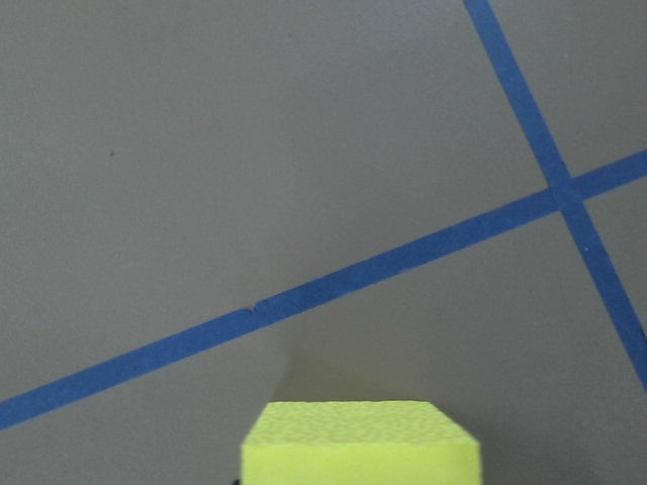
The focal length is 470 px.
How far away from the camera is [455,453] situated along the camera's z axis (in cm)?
11.8

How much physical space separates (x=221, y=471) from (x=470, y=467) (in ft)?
0.327

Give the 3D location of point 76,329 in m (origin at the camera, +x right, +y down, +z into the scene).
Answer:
(-0.097, 0.033, 0.183)

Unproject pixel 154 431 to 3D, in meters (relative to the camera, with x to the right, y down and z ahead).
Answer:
(-0.064, 0.071, 0.178)

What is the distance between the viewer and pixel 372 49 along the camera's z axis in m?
0.199

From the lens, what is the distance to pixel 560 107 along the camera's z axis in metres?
0.195

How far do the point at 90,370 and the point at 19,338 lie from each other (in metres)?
0.031

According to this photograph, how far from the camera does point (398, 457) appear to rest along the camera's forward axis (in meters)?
0.118

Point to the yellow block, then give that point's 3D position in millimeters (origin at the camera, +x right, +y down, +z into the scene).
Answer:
(358, 445), at (9, 51, 119)

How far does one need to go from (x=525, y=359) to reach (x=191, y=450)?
0.132m

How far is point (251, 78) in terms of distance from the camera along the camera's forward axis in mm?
197

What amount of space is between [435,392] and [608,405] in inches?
2.61

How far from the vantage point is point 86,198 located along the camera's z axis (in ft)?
0.624

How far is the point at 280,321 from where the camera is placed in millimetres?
184

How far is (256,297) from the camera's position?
0.185 metres
